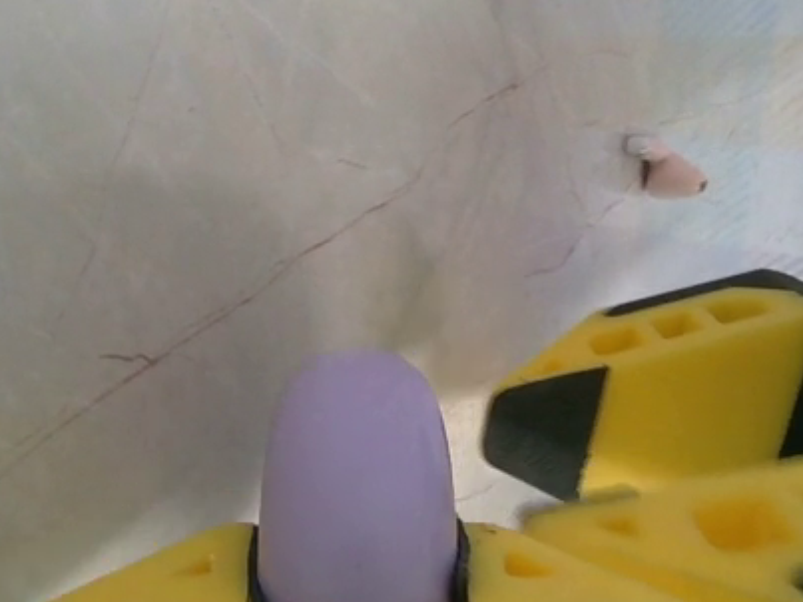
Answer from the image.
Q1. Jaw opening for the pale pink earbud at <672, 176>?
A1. 1.3 centimetres

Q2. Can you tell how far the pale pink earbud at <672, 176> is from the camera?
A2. 22.1 centimetres

